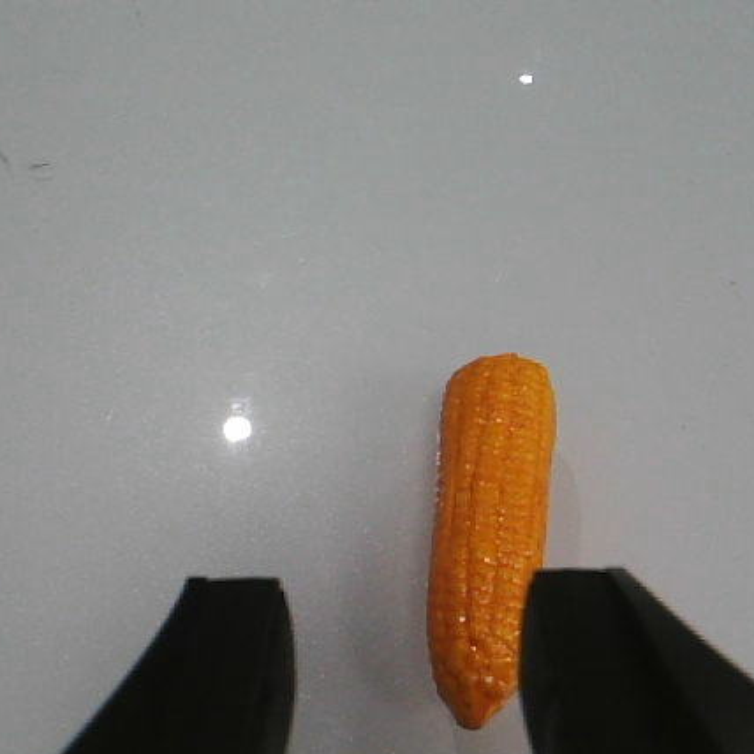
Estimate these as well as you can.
Give the true size of the corn along its longest axis. -> 0.13 m
Give me the width of the corn, please. -> 0.04 m
Let me know the depth of the corn. -> 0.29 m
